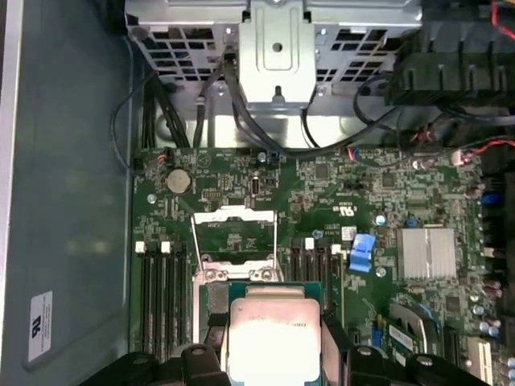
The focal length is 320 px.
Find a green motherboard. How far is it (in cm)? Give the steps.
Location: (327, 199)
Edges: (133, 254), (482, 256)
Size in the image = √((482 − 133)² + (256 − 254)²) = 349 px
True size ≈ 29.4 cm
Distance from the camera = focal length × true size ÷ size in the image = 320 × 29.4 ÷ 349 = 27.0 cm
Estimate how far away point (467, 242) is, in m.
0.273
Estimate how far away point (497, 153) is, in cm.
26.1
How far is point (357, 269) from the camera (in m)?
0.264
